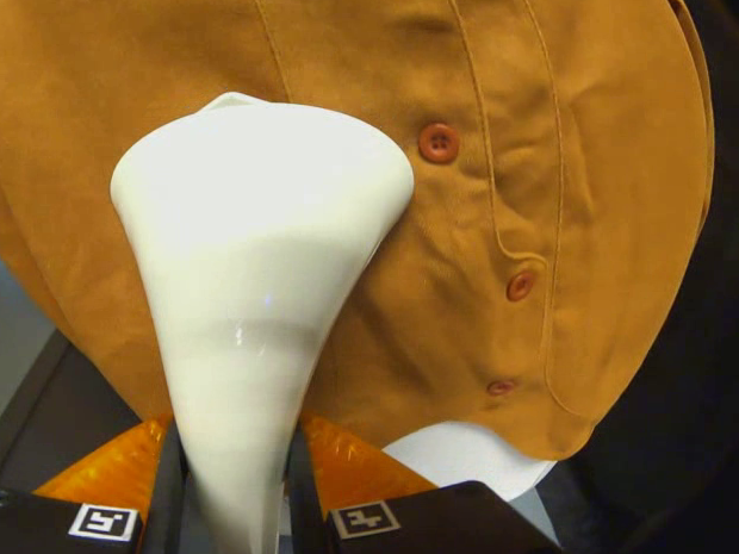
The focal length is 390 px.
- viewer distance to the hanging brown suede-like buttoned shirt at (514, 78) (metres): 0.131
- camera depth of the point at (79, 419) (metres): 0.143
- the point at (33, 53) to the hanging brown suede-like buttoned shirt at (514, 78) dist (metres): 0.198
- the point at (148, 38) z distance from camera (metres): 0.102
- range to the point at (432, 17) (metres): 0.113
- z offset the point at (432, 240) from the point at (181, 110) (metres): 0.039
